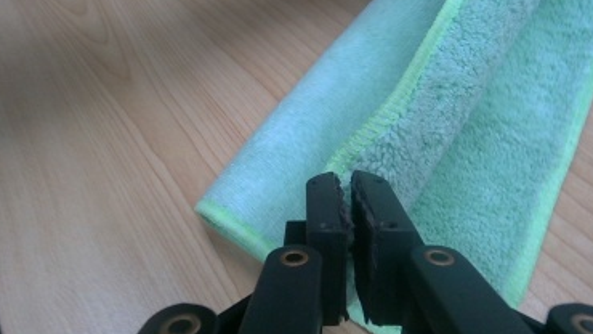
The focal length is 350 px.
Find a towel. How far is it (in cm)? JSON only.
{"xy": [439, 100], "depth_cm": 13.5}
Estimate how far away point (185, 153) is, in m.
0.176
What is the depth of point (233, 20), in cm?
22.0
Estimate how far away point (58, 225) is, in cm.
16.3
